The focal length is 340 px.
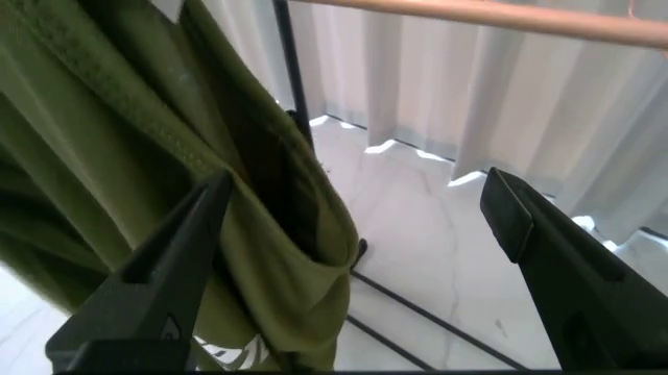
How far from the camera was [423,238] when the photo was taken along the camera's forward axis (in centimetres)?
125.7

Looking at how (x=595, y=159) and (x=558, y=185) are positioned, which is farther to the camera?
(x=558, y=185)

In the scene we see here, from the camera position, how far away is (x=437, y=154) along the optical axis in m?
1.483

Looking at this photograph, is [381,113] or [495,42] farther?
[381,113]

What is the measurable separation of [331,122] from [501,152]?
814mm

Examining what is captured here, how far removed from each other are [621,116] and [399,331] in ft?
2.914

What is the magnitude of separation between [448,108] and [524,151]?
0.314 metres

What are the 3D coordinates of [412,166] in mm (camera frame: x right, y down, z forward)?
(358, -92, 1493)

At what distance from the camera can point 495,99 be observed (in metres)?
1.131

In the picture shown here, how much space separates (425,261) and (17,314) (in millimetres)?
1429

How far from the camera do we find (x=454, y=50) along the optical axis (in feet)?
3.623

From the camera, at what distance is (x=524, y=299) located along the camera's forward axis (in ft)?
3.519

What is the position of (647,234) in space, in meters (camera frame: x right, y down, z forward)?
(1.097, 0.168, 1.156)

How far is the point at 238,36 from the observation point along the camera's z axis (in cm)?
157.4

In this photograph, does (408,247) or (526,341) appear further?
(408,247)

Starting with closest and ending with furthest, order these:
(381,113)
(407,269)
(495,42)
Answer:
(495,42) < (407,269) < (381,113)

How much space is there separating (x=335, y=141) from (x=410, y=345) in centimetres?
96.6

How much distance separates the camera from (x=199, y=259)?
12.9cm

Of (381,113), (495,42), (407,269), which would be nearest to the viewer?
(495,42)

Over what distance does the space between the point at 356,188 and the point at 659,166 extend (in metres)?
0.963

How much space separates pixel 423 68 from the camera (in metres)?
1.229

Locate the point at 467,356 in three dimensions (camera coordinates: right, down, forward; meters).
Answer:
(0.400, 0.503, 0.989)

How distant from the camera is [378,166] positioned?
59.64 inches
